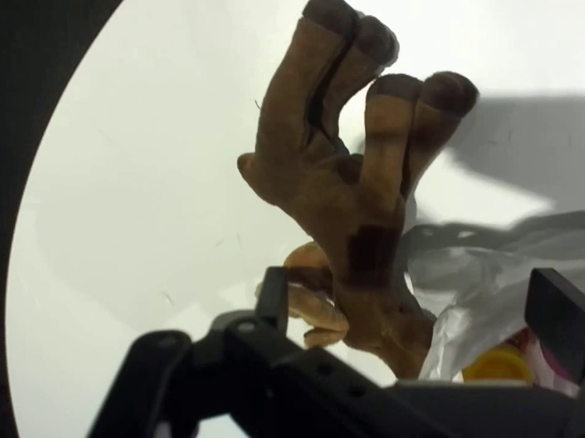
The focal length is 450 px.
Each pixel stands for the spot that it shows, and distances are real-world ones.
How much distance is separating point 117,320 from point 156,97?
19.9 cm

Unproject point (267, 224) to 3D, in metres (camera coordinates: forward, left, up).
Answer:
(0.334, 0.018, -0.004)

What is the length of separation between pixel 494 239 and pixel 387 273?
8.0cm

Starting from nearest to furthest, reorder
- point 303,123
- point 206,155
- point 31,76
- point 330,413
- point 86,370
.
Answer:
point 330,413, point 303,123, point 206,155, point 86,370, point 31,76

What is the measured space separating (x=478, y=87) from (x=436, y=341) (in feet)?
0.50

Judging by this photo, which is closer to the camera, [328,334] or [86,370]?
[328,334]

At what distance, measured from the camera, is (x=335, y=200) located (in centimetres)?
25.3

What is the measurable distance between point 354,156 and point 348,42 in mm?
65

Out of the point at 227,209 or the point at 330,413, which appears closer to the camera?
the point at 330,413

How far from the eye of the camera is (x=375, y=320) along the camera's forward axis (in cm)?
27.1

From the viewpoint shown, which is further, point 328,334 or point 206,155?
point 206,155

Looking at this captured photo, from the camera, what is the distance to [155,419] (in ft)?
0.28

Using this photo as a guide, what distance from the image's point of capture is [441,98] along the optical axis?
0.25 metres

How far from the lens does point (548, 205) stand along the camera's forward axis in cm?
26.9

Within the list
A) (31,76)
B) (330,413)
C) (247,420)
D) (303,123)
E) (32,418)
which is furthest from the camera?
(31,76)

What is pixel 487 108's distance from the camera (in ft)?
0.87

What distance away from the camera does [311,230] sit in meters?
0.27

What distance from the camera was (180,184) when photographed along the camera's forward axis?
0.35 meters

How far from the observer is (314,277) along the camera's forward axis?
30.4cm

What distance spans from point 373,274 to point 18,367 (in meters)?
0.39

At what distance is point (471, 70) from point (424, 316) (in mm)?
155

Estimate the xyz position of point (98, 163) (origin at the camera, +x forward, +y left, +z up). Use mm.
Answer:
(367, 153, 44)

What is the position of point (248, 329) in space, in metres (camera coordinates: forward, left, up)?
(0.114, 0.011, -0.028)
